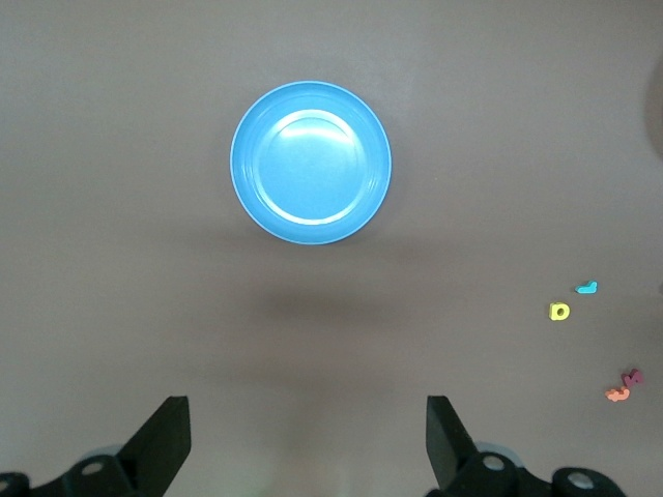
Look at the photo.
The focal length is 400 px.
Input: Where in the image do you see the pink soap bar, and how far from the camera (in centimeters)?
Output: I can't spot any pink soap bar.
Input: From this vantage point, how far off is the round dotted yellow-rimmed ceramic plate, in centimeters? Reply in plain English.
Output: I'd need a view that shows the round dotted yellow-rimmed ceramic plate, and this one doesn't.
